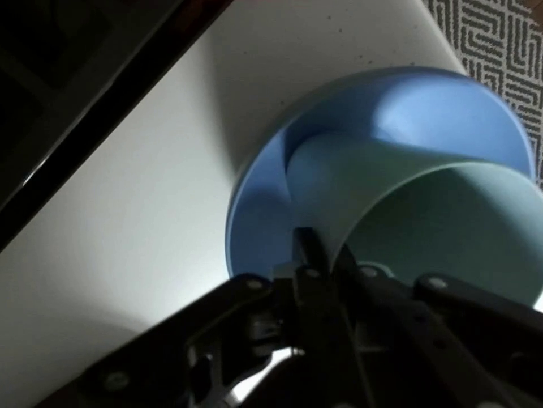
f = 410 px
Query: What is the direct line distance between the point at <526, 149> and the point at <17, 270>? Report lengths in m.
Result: 0.306 meters
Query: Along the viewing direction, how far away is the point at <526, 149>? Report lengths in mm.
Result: 215 millimeters
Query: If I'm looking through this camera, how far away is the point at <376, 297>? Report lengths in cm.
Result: 11.2 centimeters
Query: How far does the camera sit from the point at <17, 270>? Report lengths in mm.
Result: 263 millimeters
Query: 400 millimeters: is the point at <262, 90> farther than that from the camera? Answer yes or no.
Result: No
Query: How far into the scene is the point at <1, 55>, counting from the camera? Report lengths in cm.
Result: 17.9 centimeters
